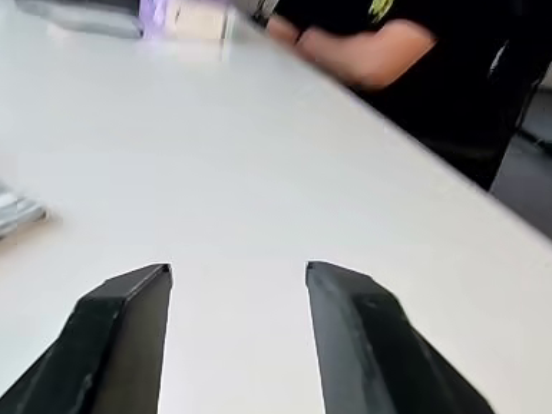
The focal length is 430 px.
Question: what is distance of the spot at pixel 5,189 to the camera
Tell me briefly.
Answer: About 24.1 cm.

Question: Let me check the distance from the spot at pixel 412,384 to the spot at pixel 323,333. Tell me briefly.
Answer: Just about 2.9 cm.

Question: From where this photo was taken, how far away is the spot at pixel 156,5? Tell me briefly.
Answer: Depth: 67.1 cm.

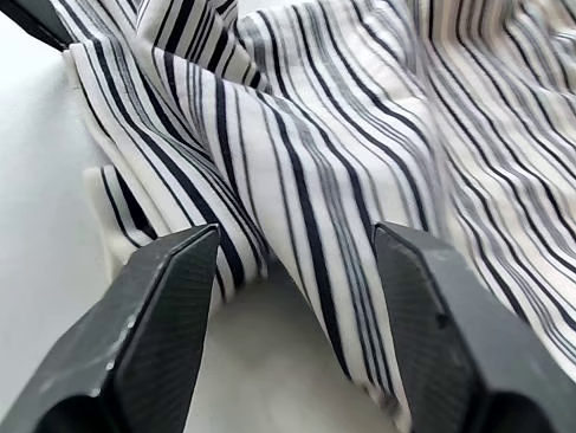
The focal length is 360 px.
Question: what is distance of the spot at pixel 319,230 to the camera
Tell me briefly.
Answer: About 12.1 cm.

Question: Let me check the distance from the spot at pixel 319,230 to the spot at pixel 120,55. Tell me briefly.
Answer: Just about 11.0 cm.

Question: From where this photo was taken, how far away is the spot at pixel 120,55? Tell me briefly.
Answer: Depth: 14.9 cm.

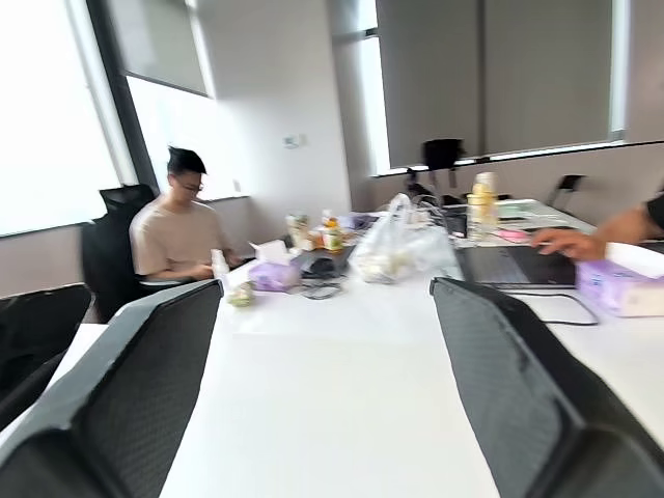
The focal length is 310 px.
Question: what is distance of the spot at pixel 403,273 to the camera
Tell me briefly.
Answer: About 79.2 cm.

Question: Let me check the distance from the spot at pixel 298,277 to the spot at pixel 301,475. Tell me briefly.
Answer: Just about 54.9 cm.

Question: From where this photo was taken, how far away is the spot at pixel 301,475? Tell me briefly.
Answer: Depth: 32.4 cm.

